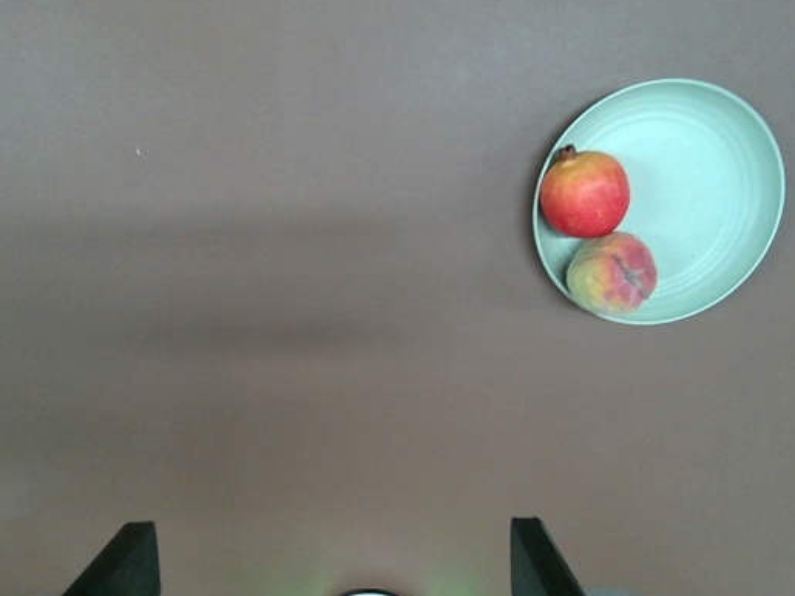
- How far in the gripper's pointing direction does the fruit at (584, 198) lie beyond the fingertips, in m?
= 0.359
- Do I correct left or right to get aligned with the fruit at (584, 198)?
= right
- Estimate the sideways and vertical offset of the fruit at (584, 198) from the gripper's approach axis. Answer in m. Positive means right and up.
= (0.194, 0.117)
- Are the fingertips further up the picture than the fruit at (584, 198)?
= no
